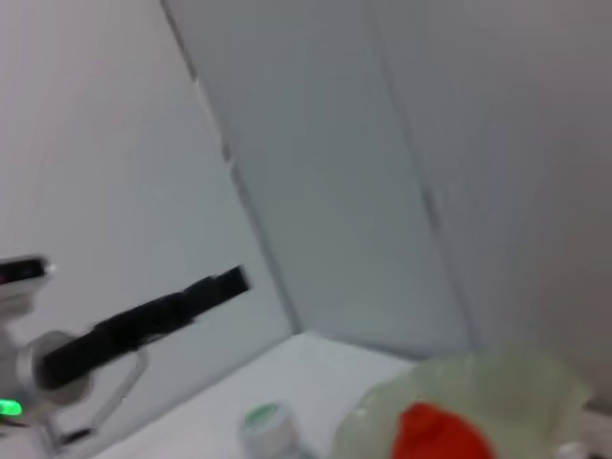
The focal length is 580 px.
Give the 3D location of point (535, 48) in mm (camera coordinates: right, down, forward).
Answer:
(159, -130, 417)

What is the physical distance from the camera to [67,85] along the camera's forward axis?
0.798 meters

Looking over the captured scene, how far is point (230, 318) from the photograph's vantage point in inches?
36.42

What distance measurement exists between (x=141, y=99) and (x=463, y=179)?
1.688ft

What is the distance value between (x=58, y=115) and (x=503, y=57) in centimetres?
60.4

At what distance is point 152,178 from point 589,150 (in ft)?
2.012

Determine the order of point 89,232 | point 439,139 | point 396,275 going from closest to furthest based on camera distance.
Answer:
point 439,139 → point 396,275 → point 89,232

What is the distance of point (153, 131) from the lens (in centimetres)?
85.1

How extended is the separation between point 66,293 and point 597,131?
2.262 ft

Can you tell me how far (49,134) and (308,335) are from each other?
0.485 meters

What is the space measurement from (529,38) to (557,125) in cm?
6.7

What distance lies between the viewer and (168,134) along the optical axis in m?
0.861

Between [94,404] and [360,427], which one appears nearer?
[360,427]

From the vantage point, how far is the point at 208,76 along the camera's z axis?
82.1cm

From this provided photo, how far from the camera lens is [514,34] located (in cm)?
42.5

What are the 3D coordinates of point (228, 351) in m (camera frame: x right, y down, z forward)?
(-0.135, 0.193, 0.926)

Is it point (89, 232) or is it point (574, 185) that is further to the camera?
point (89, 232)

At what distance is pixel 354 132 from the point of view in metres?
0.625

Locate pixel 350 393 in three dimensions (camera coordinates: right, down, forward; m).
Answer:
(0.046, 0.198, 0.705)

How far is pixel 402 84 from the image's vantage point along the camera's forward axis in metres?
0.537

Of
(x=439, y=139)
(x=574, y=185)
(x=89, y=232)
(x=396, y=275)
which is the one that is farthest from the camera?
(x=89, y=232)

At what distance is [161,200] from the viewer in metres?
0.862
